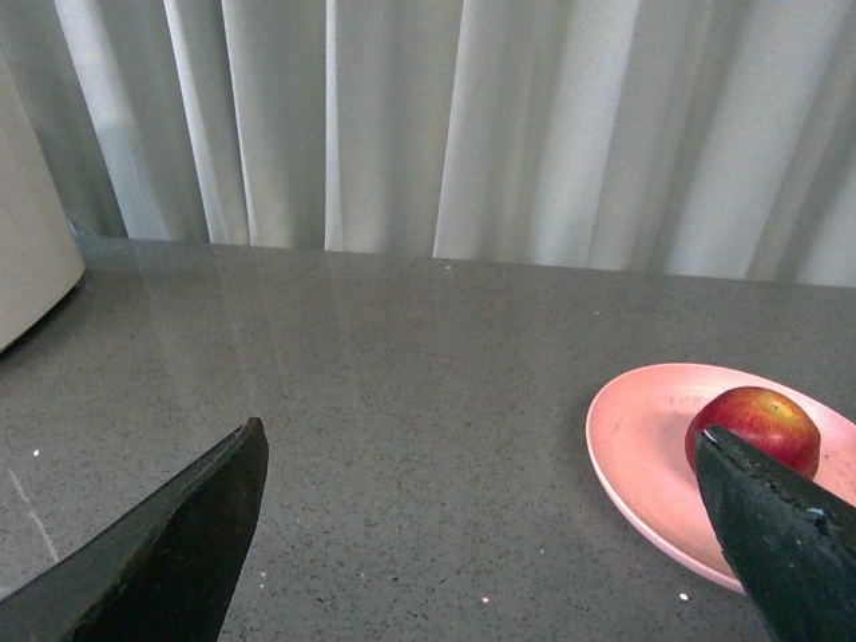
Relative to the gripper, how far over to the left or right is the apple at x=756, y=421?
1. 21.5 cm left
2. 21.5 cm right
2
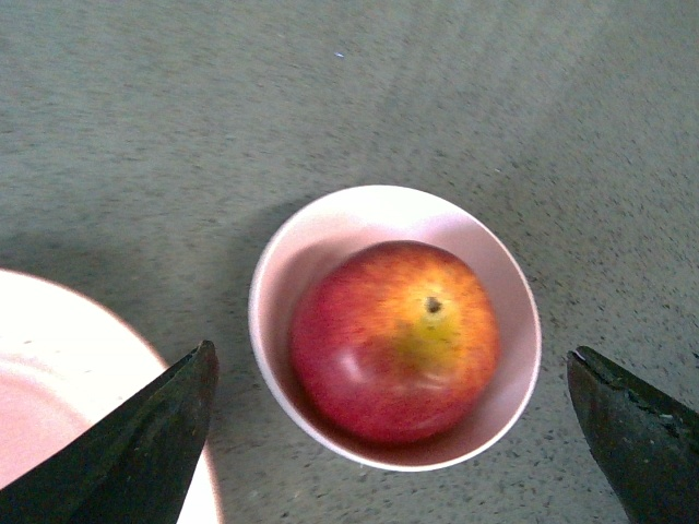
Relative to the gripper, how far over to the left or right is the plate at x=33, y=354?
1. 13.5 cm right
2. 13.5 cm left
2
